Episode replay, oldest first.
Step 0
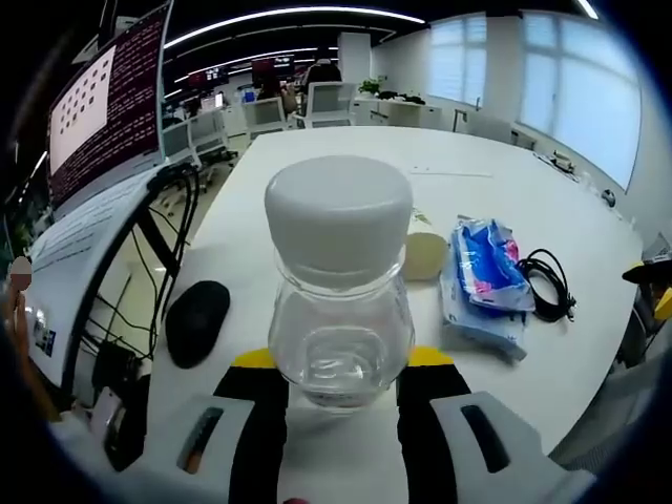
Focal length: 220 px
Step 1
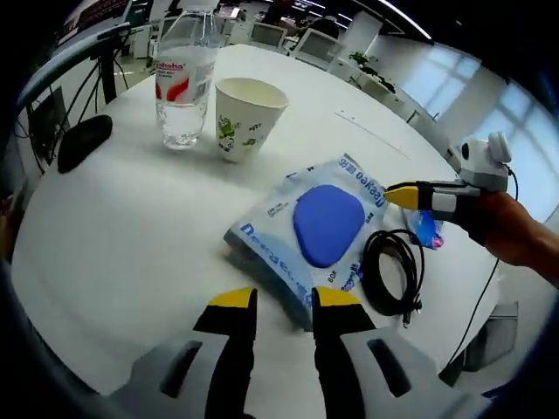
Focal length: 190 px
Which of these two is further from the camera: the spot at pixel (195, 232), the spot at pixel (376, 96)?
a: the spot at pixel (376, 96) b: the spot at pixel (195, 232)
a
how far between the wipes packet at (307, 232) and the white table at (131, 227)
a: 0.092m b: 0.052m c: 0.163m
c
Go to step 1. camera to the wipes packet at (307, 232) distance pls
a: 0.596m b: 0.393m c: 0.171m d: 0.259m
c
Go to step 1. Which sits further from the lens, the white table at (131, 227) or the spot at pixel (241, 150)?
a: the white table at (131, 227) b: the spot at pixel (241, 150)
b
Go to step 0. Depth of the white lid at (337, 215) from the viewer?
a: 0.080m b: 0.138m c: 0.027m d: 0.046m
d
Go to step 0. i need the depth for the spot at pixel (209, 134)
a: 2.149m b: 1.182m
a
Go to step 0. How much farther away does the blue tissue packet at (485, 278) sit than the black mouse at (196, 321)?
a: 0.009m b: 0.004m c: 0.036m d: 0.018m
c
